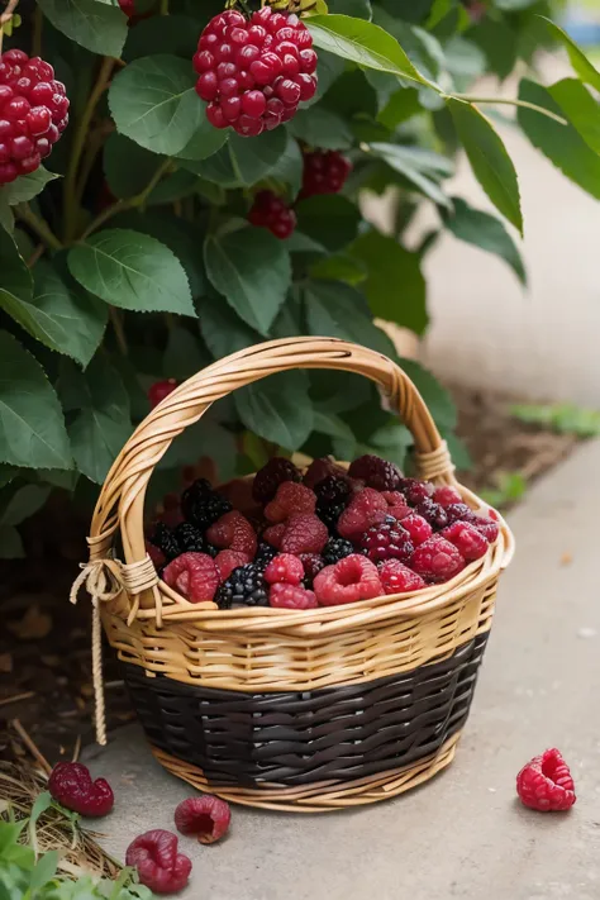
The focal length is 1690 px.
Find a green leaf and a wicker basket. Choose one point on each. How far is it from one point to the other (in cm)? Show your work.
Green leaf: at (487, 160), depth ~ 69.4 cm
Wicker basket: at (290, 661), depth ~ 64.0 cm
Offset across the image ~ 21.5 cm
Depth offset = 69.4 - 64.0 = 5.4 cm
Distance = sqrt(offset across the image**2 + depth offset**2) = sqrt(21.5**2 + 5.4**2) = 22.2 cm
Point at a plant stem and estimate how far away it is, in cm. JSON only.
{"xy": [80, 147], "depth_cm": 71.1}
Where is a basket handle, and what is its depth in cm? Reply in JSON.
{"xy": [218, 386], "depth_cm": 64.1}
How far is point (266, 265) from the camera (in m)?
0.73
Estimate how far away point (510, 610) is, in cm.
87.0
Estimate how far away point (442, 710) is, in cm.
68.3
